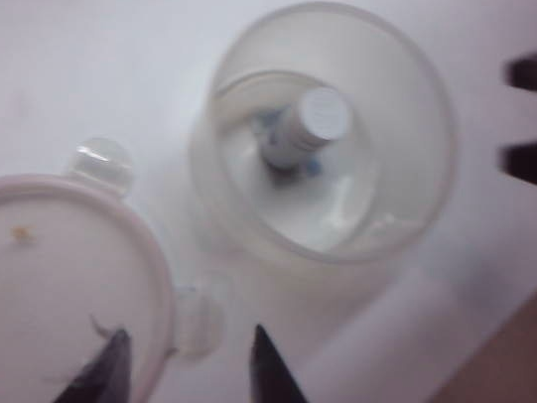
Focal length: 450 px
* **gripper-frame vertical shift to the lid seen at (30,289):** 10.2 cm down
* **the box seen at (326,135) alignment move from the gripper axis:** 5.9 cm right, then 2.9 cm down
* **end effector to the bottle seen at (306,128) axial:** 17.0 cm
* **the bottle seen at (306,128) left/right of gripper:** Right
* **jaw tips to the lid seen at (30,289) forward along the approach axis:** 12.0 cm
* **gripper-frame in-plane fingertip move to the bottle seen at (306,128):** 4.8 cm right, then 2.6 cm down
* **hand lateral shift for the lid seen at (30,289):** 10.5 cm left
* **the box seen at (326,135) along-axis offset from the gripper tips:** 16.7 cm
